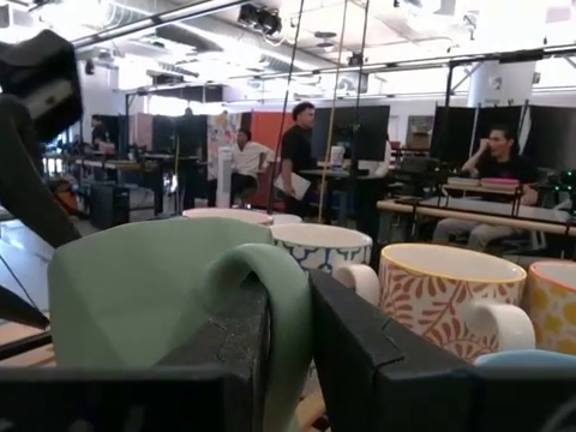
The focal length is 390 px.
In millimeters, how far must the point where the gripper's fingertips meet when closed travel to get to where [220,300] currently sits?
22

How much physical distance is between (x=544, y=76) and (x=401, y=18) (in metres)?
1.594

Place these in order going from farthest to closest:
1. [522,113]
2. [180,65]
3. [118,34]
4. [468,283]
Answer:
1. [180,65]
2. [118,34]
3. [522,113]
4. [468,283]

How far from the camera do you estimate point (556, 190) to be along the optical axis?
7.986 feet

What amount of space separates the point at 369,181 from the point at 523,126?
161.6 centimetres

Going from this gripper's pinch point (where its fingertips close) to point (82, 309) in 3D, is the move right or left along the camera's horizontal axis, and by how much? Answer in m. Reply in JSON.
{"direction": "left", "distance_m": 0.064}

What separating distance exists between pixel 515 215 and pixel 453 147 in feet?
5.086

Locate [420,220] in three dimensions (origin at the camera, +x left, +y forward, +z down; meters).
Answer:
(-0.885, 2.704, 0.030)

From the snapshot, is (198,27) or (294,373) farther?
(198,27)

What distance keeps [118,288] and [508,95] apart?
444.9cm

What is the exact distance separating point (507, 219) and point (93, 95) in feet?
15.777

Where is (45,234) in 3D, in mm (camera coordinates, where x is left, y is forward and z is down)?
(105, 159, 8)

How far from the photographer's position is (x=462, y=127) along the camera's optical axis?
12.010ft

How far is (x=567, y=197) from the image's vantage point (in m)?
2.501

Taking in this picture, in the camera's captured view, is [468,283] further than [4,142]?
Yes

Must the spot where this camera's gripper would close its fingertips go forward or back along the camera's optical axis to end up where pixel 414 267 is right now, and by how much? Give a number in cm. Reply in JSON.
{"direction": "forward", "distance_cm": 12.4}

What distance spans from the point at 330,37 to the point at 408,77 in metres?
1.047

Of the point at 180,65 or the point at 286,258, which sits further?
the point at 180,65

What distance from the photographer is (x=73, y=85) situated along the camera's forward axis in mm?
199

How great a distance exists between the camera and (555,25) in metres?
4.014

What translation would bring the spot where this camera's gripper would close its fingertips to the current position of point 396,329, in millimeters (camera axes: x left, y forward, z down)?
(-19, -37, 1)

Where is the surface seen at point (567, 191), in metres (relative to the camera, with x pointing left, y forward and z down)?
(-1.655, 2.453, -0.146)

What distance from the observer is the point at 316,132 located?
10.088 feet

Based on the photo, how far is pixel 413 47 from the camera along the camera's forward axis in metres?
4.725

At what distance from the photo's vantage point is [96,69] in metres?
4.799

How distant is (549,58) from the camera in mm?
3695

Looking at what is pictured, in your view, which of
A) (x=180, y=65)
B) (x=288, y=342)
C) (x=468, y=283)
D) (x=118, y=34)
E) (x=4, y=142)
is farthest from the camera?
(x=180, y=65)
